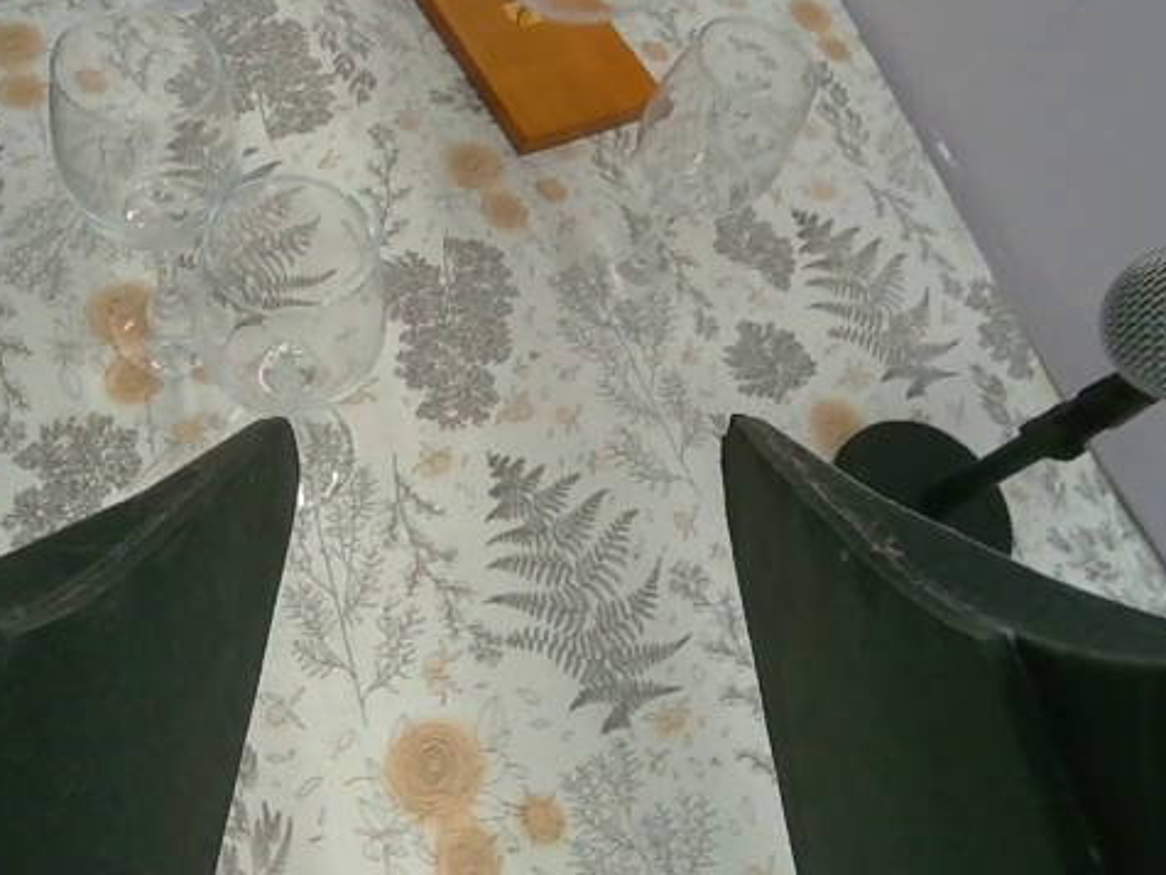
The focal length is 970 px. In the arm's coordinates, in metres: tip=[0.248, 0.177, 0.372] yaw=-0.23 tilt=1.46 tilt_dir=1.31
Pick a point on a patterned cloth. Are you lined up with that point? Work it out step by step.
Patterned cloth: pixel (508, 704)
Spot straight below the gripper: (330, 774)
Offset right in the image ≈ 0.082 m
Offset up in the image ≈ 0.035 m
Image right, in the arm's axes = (cos(yaw), sin(yaw)) = (cos(-0.23), sin(-0.23)) = (0.974, -0.228)
Image up, in the arm's axes = (-sin(yaw), cos(yaw)) = (0.228, 0.974)
Move = offset right × image right + offset up × image up = 0.082 × (0.974, -0.228) + 0.035 × (0.228, 0.974) = (0.088, 0.015) m
Target = tip + move = (0.248, 0.177) + (0.088, 0.015) = (0.336, 0.192) m
Distance to move = √(0.088² + 0.015²) = 0.089 m
Lined up (within 0.02 m)? 0.089 ≥ 0.02, so no
